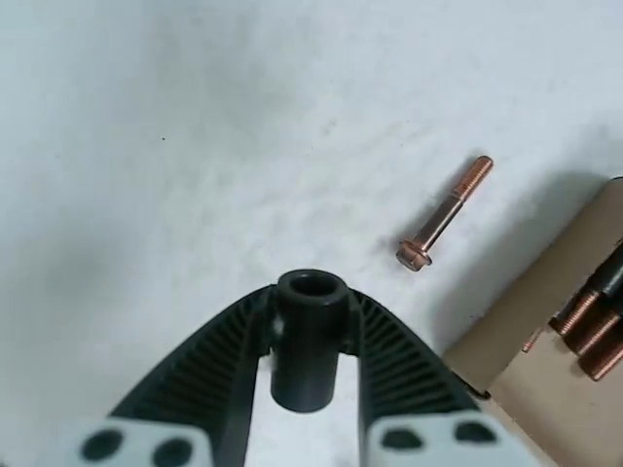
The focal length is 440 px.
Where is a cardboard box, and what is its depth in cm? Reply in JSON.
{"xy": [545, 379], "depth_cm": 25.3}
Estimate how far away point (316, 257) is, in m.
0.238
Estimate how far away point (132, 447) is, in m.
0.071
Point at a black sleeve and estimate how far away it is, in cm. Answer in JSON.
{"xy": [309, 337], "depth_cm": 12.1}
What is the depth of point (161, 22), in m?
0.227
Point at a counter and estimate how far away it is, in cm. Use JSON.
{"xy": [194, 118], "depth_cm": 23.0}
